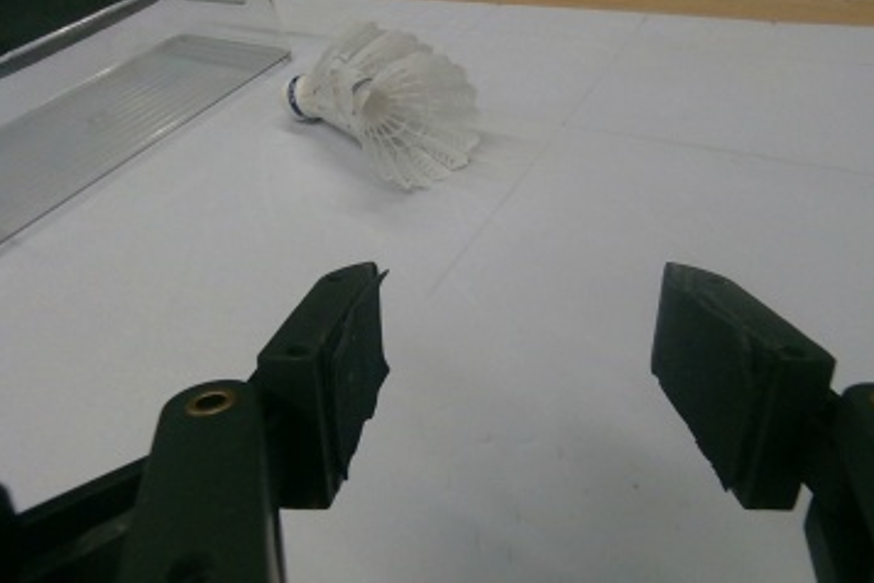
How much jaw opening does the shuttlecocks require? 0.059 meters
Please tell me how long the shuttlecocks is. 0.095 meters
